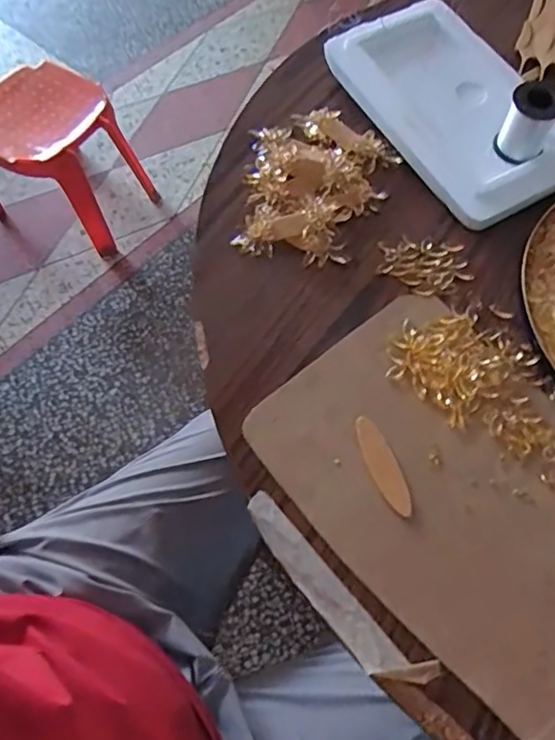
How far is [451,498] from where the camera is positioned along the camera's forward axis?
15.32 inches

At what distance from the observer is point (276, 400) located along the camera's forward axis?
0.42 m

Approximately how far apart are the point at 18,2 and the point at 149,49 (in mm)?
579

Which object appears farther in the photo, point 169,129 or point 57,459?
point 169,129

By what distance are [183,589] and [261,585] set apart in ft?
1.89

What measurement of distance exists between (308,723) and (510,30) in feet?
2.29

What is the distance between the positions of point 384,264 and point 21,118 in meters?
1.16

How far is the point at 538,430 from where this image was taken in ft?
1.32

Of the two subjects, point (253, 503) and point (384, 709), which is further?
point (384, 709)

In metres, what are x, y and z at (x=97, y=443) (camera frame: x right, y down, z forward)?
(-0.362, 0.146, 1.198)

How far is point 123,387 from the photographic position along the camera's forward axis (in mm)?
1271

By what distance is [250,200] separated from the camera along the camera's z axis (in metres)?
0.50

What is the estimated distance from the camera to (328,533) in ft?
1.24

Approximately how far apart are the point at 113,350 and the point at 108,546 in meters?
0.84

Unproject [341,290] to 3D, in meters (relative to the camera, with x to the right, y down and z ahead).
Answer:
(0.053, -0.065, 0.462)

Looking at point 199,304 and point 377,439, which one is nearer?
point 377,439

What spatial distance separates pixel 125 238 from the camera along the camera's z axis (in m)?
1.43

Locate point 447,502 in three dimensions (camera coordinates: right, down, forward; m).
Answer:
(0.114, 0.088, 0.388)

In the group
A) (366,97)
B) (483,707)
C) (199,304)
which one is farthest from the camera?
(366,97)

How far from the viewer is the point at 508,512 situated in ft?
1.26

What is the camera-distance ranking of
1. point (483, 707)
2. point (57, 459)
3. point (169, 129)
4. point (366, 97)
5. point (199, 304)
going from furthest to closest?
point (169, 129), point (57, 459), point (366, 97), point (199, 304), point (483, 707)

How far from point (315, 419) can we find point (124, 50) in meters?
1.80

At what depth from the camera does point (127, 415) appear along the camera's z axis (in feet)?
4.04
